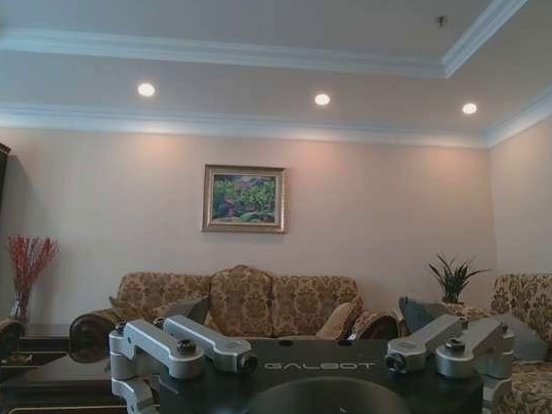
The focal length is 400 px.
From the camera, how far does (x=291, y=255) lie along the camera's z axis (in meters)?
3.636

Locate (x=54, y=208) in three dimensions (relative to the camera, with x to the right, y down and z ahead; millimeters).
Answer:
(-1926, 15, 3513)

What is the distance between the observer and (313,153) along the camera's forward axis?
12.630ft

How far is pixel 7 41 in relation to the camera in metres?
2.747

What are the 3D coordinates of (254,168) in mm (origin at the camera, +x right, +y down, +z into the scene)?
(-198, -354, 3736)

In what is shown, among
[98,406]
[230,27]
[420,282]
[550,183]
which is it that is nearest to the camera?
[98,406]

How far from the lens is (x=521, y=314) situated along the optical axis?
7.631 feet

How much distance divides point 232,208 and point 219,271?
590 mm

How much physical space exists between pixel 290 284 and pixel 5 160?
267.2 centimetres

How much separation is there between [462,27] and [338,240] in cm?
196.6

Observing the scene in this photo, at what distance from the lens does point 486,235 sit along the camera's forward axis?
12.626ft

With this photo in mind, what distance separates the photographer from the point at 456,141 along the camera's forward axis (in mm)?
4016

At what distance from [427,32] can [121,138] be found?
8.863ft

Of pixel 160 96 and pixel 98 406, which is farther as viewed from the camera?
pixel 160 96

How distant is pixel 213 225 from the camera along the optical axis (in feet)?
11.890

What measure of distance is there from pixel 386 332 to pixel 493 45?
2039 millimetres

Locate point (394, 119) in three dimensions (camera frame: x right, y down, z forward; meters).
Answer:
(1.146, -0.843, 3.840)

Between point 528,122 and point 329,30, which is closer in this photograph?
point 329,30

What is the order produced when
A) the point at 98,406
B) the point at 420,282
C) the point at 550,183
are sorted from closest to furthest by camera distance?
the point at 98,406 → the point at 550,183 → the point at 420,282

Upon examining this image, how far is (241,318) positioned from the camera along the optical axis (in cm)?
318.9

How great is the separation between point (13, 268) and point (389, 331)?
3078 mm

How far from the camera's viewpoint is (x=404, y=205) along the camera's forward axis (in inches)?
150.66
